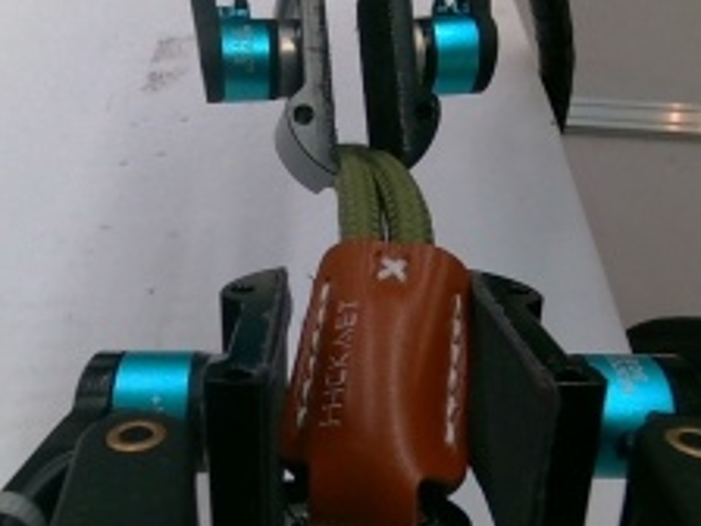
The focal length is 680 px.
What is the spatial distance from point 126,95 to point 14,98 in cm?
6.2

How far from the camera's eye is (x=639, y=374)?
0.084 m

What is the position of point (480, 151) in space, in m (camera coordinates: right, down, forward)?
(0.065, -0.056, 0.354)

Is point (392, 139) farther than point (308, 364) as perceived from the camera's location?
Yes

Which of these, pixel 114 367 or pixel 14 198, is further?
pixel 14 198

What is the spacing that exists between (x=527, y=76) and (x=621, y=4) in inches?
50.44

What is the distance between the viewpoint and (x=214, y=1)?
127 millimetres

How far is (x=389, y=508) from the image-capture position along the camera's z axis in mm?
80

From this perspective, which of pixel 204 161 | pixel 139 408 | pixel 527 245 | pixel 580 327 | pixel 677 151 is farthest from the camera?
pixel 677 151

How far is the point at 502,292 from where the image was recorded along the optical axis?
9.6 centimetres

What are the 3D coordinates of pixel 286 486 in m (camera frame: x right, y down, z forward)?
(-0.008, 0.028, 0.083)

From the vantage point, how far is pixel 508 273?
306 millimetres

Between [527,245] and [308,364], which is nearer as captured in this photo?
[308,364]

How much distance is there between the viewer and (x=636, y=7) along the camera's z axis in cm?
149.3

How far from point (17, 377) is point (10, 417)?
0.018 metres

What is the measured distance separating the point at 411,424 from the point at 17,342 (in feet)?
0.782

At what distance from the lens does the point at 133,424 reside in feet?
0.227

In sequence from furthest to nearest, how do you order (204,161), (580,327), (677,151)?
1. (677,151)
2. (204,161)
3. (580,327)

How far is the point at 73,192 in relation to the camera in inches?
12.74

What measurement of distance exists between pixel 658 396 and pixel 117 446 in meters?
0.062

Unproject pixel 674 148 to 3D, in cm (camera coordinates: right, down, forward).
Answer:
(60.9, -21.4, 133.0)

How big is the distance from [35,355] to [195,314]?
0.067 meters

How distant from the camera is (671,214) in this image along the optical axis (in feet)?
4.012
